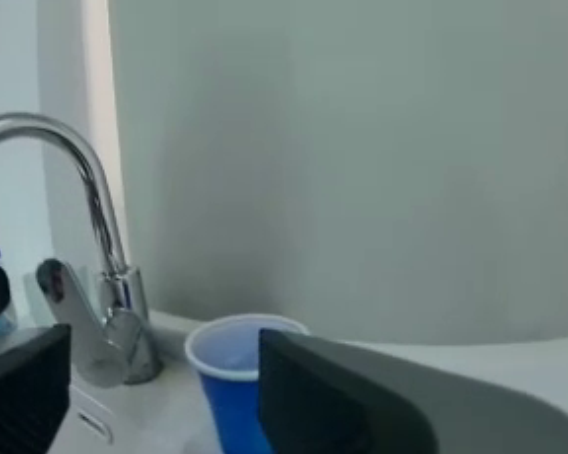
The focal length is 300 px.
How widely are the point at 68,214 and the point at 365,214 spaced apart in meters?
0.471

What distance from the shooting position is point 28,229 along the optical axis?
17.04 inches

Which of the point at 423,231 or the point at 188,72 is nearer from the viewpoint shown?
the point at 423,231

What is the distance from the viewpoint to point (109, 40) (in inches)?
18.88

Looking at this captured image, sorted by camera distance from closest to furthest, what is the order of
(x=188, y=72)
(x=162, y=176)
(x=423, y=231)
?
(x=423, y=231) → (x=188, y=72) → (x=162, y=176)

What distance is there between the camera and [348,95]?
0.367m

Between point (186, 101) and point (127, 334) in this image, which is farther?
point (186, 101)

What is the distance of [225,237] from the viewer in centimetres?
46.0

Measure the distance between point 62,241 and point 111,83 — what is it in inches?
13.58

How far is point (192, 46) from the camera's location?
1.385 ft

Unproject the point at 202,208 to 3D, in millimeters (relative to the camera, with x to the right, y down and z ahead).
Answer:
(-128, -29, 467)

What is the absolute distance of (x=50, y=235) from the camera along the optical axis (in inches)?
15.71

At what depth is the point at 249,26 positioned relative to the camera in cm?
38.8

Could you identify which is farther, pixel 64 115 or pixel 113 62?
pixel 113 62

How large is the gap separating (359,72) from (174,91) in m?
0.294

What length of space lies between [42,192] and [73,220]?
0.255 feet

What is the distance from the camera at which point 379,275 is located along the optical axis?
15.42 inches

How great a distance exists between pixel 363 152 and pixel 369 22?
6.35 inches

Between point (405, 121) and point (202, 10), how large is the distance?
1.156 ft

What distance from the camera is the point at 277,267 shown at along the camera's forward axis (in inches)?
17.26

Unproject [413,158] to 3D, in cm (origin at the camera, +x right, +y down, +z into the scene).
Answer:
(15.2, -7.3, 35.7)

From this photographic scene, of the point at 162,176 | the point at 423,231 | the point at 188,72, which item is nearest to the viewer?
the point at 423,231

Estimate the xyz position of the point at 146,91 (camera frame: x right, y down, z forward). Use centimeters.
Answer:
(-23.7, -25.0, 46.9)
